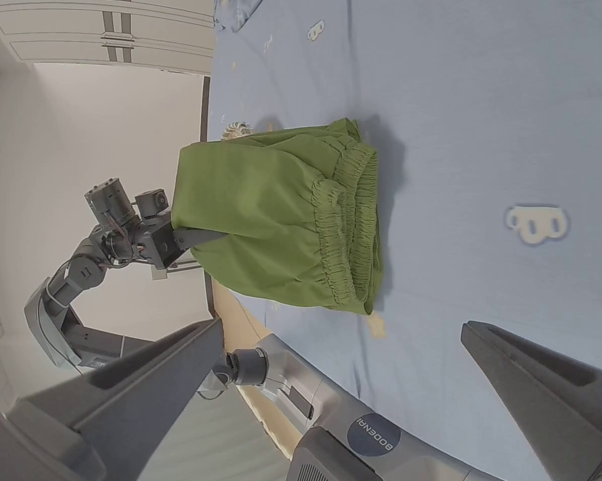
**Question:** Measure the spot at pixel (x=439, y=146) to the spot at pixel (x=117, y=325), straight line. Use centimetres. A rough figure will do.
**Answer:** Roughly 391 cm in a straight line.

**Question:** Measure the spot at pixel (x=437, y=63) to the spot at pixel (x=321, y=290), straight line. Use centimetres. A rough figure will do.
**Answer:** Roughly 29 cm in a straight line.

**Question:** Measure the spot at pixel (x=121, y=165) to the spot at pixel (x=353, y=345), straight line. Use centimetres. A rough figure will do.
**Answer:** Roughly 345 cm in a straight line.

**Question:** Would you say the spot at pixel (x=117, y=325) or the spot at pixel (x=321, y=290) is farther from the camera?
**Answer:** That would be the spot at pixel (x=117, y=325).

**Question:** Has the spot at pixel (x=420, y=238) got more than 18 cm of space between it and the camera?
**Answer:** yes

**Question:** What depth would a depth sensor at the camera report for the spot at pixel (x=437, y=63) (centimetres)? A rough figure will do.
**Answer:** Maybe 20 cm.

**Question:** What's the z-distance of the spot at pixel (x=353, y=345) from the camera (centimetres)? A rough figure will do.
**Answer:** It's about 38 cm away.

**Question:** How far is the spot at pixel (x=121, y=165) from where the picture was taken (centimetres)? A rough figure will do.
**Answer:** It's 278 cm away.

